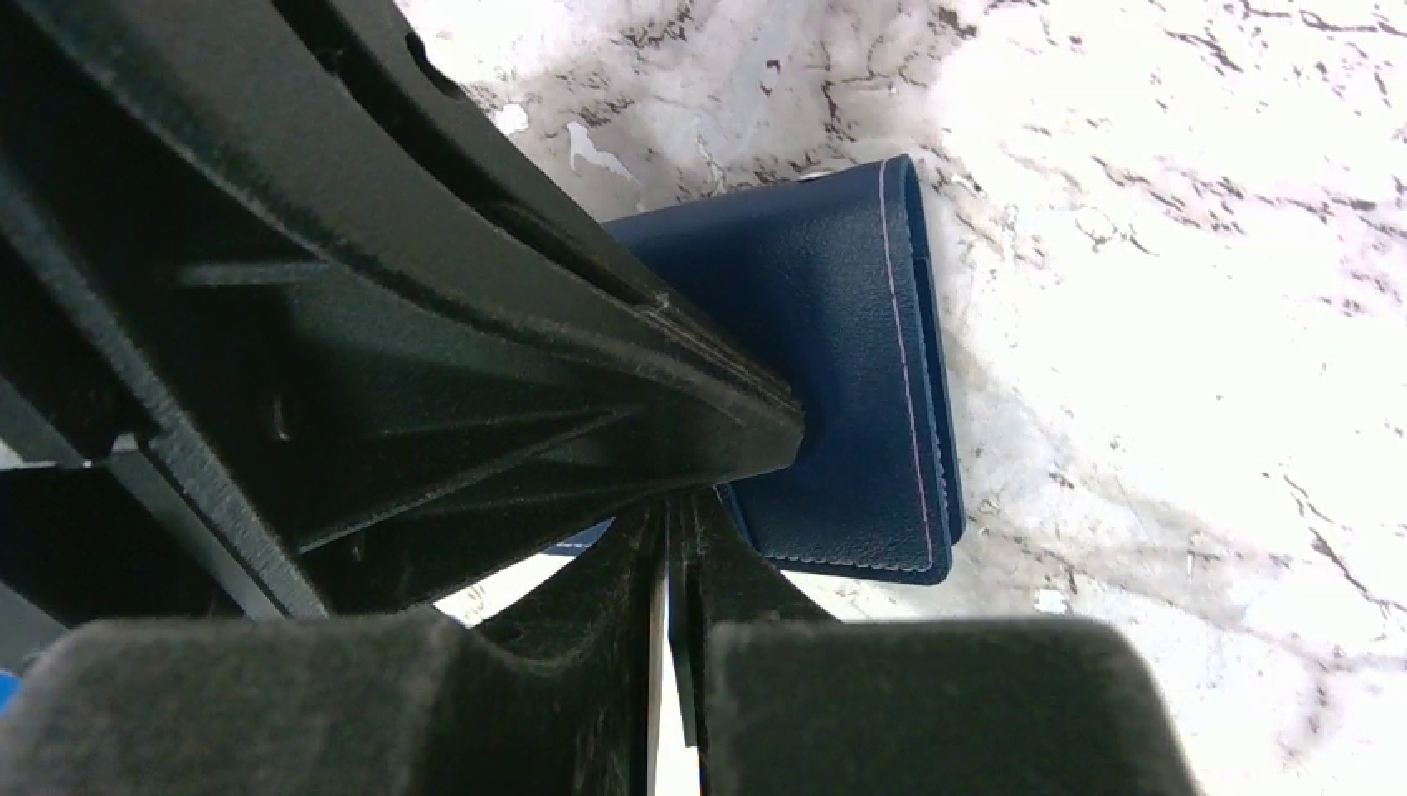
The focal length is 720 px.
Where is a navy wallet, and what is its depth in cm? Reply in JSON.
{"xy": [798, 257], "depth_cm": 12.2}
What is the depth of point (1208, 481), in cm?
11.8
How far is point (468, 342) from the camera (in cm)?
8.6
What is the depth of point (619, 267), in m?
0.102
